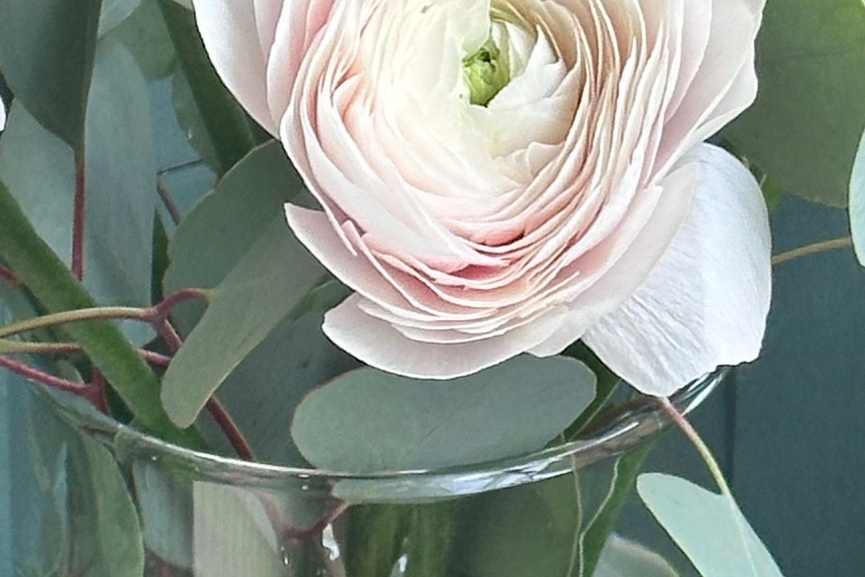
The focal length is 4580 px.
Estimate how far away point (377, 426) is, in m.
0.689
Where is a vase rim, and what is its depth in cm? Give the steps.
Position in the image: (401, 481)
Edges: (25, 405), (672, 434)
Span in the image = √((672 - 25)² + (434 - 405)²) = 648 px
Physical span ≈ 10.3 cm
Depth = focal length · physical span / span in the image = 4580 · 10.3 / 648 = 72.8 cm
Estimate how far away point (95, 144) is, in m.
0.728
